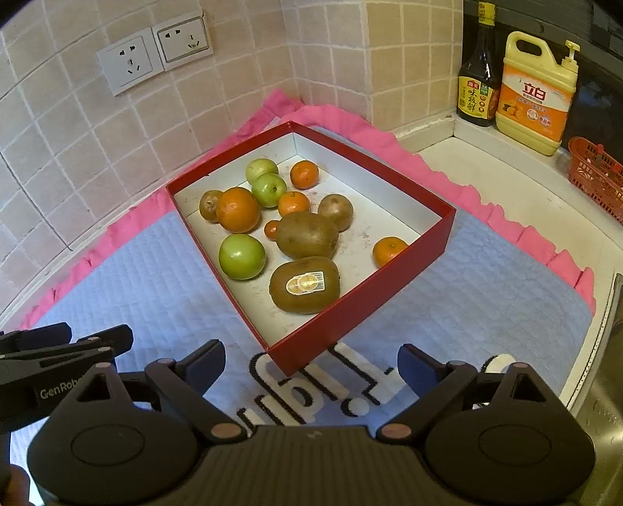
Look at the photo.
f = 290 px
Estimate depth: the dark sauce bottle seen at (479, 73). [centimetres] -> 38 cm
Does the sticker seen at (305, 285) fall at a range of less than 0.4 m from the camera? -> Yes
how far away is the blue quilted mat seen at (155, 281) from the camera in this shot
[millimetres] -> 339 mm
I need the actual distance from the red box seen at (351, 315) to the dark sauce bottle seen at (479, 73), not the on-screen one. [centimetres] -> 51 cm
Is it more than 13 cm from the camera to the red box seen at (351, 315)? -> Yes
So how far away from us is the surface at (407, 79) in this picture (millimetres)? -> 374 mm
